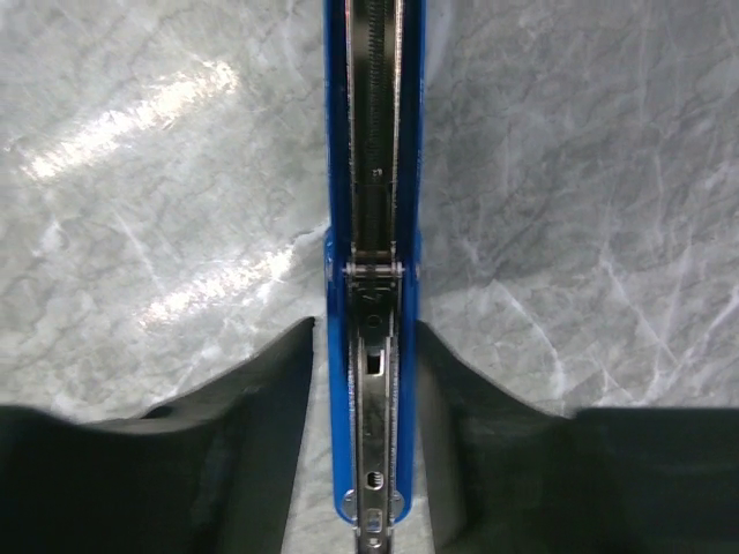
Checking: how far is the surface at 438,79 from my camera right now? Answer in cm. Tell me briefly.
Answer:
The camera is separated from the surface at 438,79 by 13.1 centimeters.
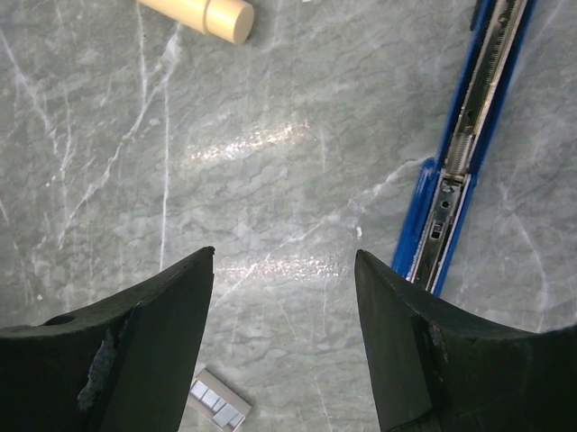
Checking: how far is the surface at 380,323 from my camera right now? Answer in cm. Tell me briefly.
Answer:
The camera is separated from the surface at 380,323 by 10.3 centimeters.
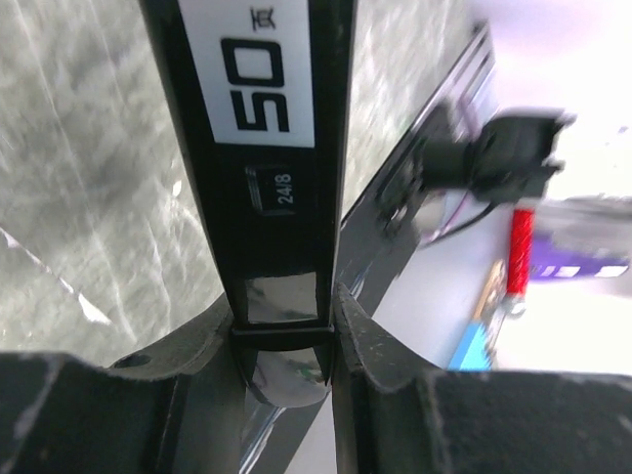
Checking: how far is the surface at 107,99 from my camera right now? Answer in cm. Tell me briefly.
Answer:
The camera is separated from the surface at 107,99 by 21.6 centimeters.
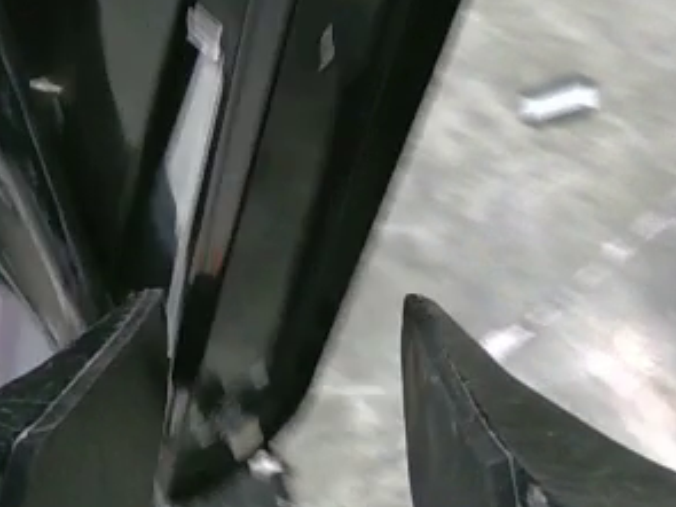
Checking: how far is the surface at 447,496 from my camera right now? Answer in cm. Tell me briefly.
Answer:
The camera is separated from the surface at 447,496 by 9.7 centimeters.
